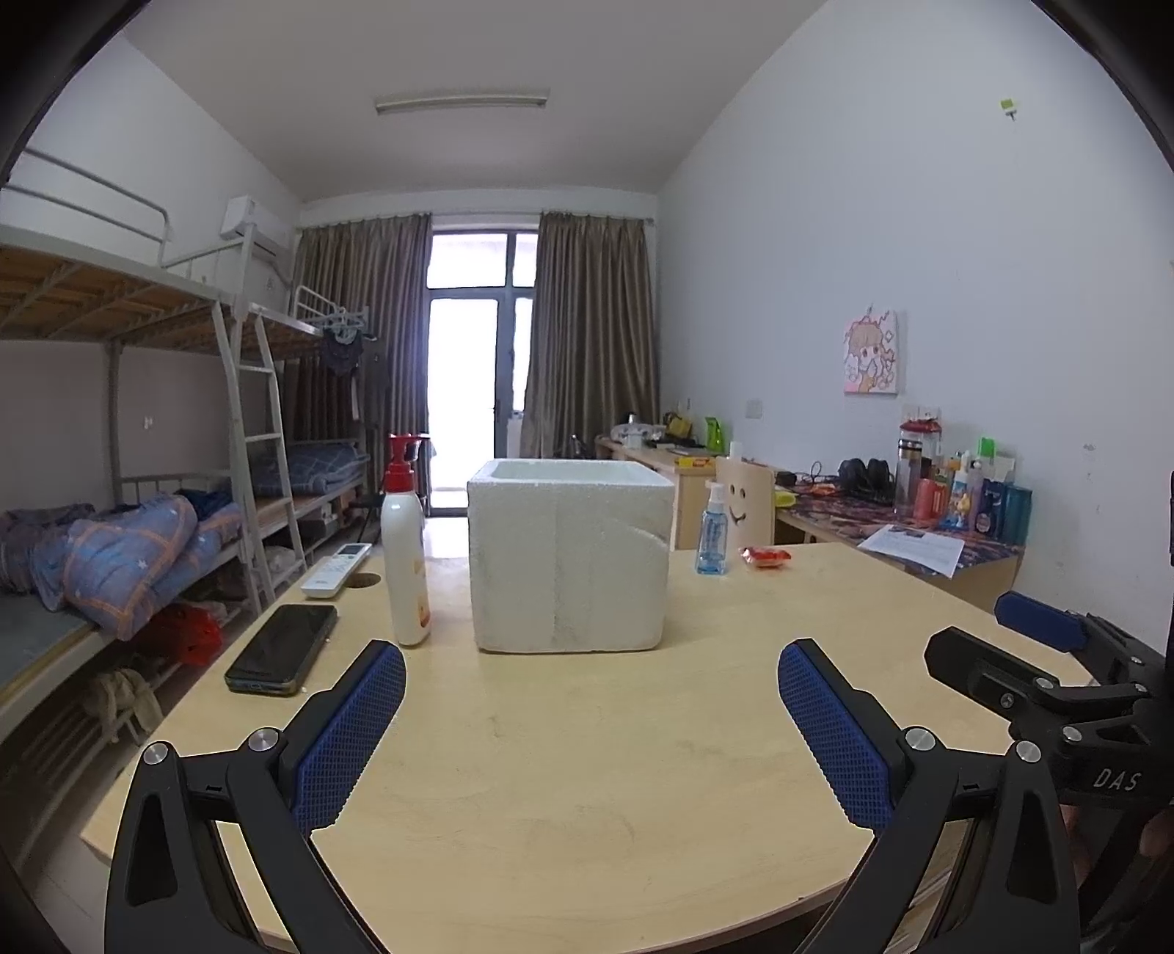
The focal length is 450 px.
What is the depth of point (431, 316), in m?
3.590
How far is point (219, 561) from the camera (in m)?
1.348
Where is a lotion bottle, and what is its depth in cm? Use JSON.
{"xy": [405, 543], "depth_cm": 38.4}
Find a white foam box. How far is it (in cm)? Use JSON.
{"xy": [570, 553], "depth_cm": 38.5}
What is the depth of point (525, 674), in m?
0.373
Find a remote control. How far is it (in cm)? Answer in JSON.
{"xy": [335, 569], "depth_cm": 53.2}
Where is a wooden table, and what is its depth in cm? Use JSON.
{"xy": [588, 770], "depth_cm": 26.0}
